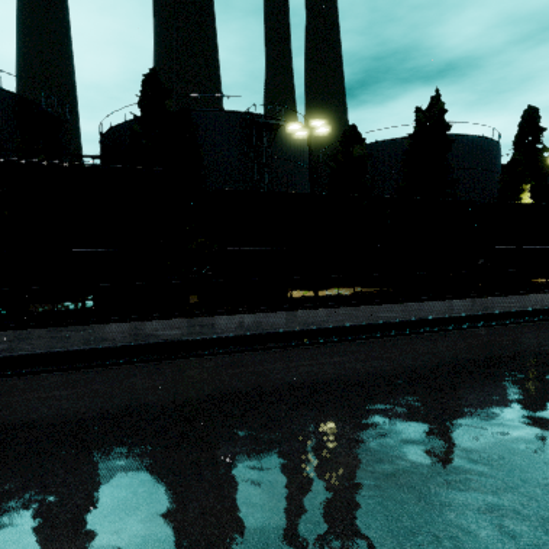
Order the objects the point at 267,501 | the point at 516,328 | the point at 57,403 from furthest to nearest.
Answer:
the point at 516,328 > the point at 57,403 > the point at 267,501

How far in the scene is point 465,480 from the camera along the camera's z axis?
115 inches

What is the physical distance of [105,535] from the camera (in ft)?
7.66

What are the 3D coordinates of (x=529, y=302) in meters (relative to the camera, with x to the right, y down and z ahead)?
(8.36, 0.96, 15.64)

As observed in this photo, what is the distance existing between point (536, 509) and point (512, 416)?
1.79 m

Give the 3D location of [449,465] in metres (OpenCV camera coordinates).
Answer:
(1.17, 1.29, 3.14)

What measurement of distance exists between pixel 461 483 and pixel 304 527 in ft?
3.62

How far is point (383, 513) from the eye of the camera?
251 centimetres

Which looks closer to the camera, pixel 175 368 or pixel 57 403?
pixel 57 403

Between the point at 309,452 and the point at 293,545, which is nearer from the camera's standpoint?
the point at 293,545

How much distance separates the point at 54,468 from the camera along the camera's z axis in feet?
10.6

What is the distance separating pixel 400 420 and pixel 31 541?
3002mm

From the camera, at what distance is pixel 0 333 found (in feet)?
35.7

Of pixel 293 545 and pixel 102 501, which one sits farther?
pixel 102 501

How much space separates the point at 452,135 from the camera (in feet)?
141

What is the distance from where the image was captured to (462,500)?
2645mm

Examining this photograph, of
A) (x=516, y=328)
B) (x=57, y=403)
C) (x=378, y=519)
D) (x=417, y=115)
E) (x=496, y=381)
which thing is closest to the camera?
(x=378, y=519)

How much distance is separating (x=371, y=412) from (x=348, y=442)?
88cm

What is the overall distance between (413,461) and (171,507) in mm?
1668

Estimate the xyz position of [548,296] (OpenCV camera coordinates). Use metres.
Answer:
(10.73, 0.92, 18.73)

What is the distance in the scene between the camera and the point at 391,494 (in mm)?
2732

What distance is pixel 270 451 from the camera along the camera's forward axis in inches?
137

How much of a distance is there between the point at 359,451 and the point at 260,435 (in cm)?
86
